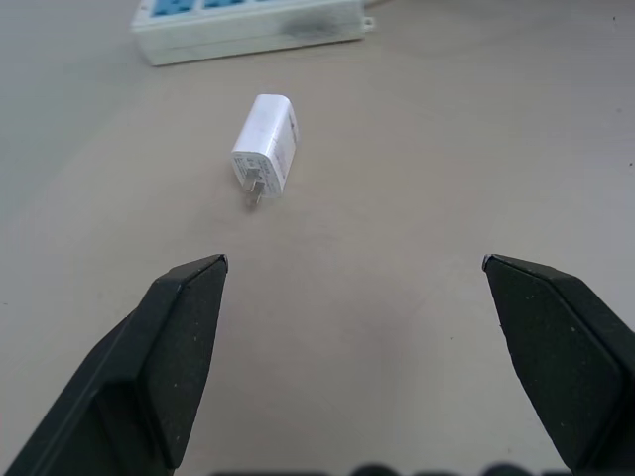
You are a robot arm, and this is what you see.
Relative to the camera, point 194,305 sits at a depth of 0.079 m.
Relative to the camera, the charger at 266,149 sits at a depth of 0.184 m.
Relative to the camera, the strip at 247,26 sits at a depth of 0.266 m.
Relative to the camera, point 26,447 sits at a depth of 0.052 m.
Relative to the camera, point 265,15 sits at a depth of 0.260 m.
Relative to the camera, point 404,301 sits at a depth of 0.153 m.
